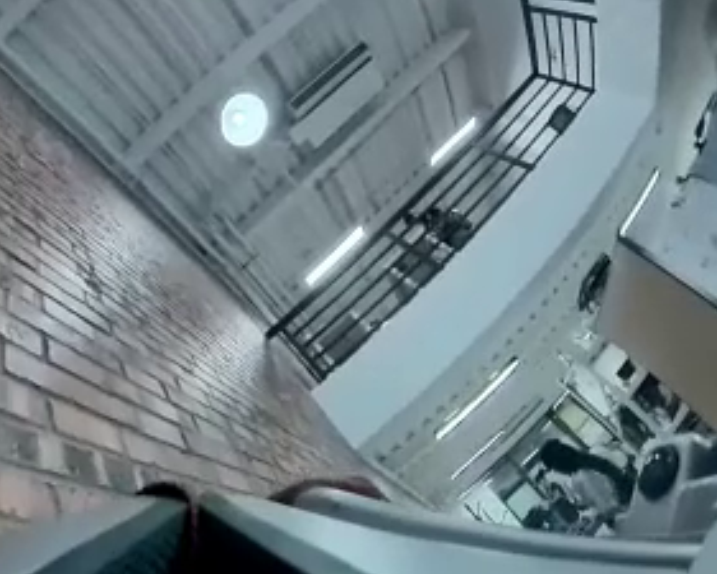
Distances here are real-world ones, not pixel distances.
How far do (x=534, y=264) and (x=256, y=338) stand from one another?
7.753 feet

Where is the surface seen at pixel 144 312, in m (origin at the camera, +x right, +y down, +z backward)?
(-0.567, 0.069, -0.924)

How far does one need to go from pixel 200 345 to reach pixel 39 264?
27.63 inches

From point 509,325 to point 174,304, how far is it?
3.033 metres

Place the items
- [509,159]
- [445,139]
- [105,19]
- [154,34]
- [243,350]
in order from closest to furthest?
[243,350] → [105,19] → [154,34] → [509,159] → [445,139]

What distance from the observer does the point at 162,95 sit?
11.905 ft

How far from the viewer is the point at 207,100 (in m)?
3.958

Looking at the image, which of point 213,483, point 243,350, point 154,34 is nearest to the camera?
point 213,483

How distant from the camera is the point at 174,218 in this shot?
409.0cm

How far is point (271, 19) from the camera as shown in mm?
4055

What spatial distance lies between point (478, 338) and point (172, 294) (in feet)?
8.289

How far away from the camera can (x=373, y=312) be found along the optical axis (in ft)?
12.918

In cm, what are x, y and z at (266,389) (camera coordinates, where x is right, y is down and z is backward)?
(-39.1, 46.3, -167.8)

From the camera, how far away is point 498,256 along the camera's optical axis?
351.1cm

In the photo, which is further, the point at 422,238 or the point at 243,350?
the point at 422,238

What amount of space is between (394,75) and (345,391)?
472.6 cm

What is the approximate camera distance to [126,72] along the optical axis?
323.0 centimetres

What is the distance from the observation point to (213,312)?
6.436 ft

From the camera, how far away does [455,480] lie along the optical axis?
6919 mm

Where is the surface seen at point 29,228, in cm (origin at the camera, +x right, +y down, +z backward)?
(-67.9, -13.9, -60.8)

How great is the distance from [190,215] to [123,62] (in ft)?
6.689

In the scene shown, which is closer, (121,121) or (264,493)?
(264,493)

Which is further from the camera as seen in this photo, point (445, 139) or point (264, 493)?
point (445, 139)
